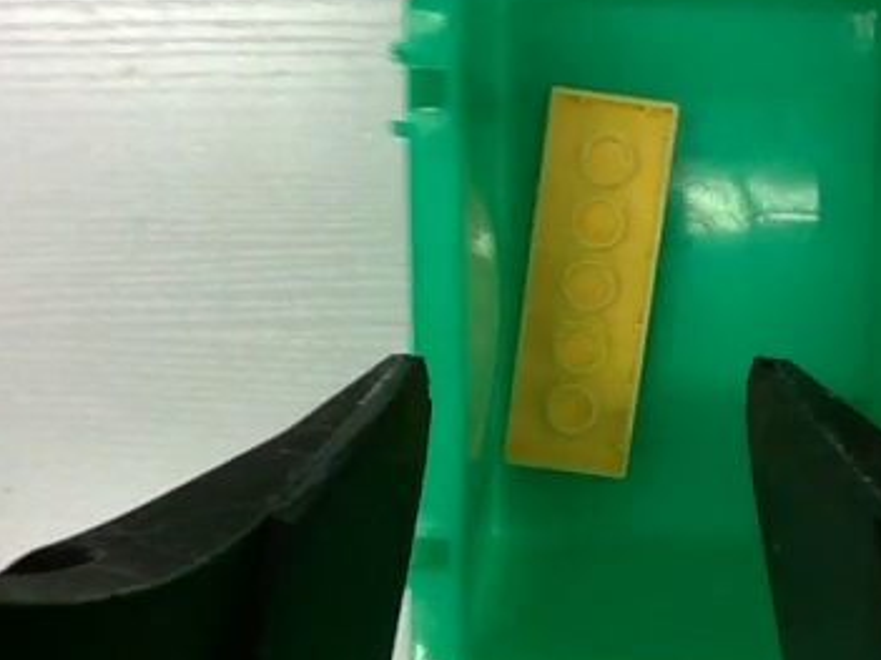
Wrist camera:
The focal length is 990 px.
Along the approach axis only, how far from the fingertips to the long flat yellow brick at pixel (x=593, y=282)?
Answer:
7.0 cm in the pointing direction.
